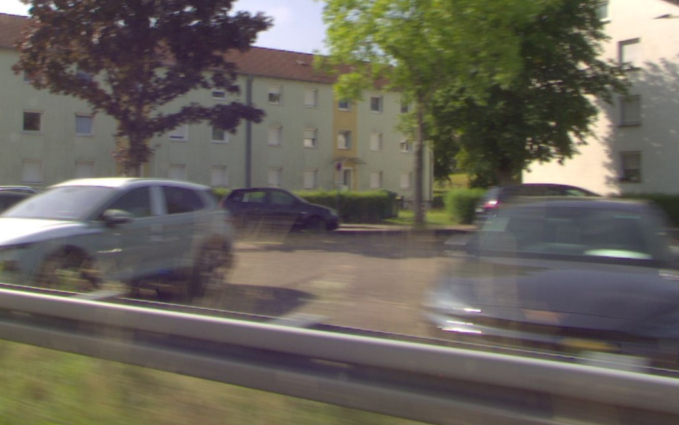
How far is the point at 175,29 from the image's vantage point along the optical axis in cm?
1704

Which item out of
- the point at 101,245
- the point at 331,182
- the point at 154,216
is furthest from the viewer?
the point at 331,182

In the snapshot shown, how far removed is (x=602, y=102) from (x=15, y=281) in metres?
34.8

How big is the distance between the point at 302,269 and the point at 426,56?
7.36 metres

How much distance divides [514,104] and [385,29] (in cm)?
1404

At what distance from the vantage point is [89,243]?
6.95 meters

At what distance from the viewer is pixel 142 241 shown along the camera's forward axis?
7.72 meters

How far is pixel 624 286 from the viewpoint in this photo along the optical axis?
4.61 meters

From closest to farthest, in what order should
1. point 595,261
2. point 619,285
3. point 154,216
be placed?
point 619,285
point 595,261
point 154,216

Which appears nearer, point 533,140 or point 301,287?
point 301,287

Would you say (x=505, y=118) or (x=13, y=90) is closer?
(x=505, y=118)

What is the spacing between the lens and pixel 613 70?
30.1 meters

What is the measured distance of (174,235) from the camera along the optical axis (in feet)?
27.3

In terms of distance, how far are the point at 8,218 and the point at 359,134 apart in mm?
39910

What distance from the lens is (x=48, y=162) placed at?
3300cm

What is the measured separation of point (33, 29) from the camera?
16.5 meters

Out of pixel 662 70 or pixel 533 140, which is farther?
pixel 662 70

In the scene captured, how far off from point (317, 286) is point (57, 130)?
28.1 metres

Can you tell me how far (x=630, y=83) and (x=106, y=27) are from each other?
23197 mm

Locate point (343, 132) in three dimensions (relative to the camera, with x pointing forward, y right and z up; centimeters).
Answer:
(4585, 17, 541)

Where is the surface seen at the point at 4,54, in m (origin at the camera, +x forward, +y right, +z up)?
(31.36, -17.63, 7.94)

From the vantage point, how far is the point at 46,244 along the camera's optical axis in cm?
644

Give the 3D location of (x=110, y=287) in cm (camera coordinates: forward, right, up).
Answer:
(726, -266, -85)
